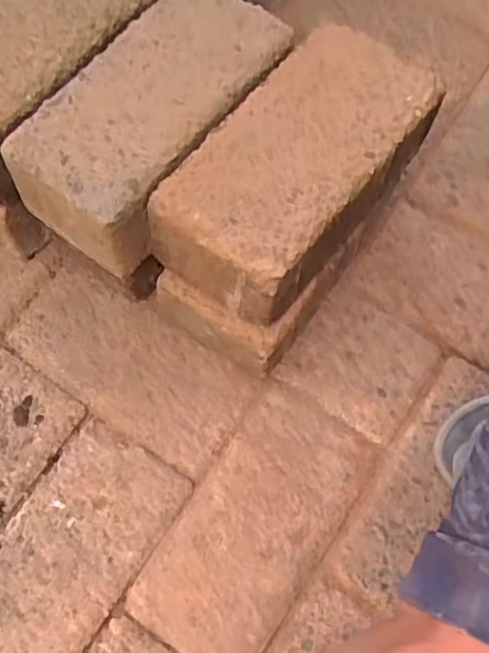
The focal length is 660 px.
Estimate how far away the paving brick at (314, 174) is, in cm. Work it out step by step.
Edge pixels: (392, 50), (192, 284)
Real size ~ 21.7 cm
Size in the image = sqrt((392 - 192)**2 + (284 - 50)**2) = 308 px
Depth = focal length * real size / size in the image = 660 * 21.7 / 308 = 46.5 cm
